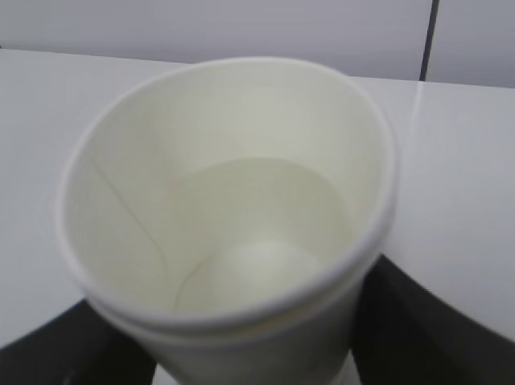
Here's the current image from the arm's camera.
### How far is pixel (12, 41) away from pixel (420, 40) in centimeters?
38.2 cm.

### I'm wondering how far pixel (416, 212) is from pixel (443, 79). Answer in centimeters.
14.0 cm.

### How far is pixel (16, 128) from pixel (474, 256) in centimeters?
28.4 cm.

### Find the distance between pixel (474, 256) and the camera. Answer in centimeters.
15.8 cm.

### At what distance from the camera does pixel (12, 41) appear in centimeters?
39.7 cm.

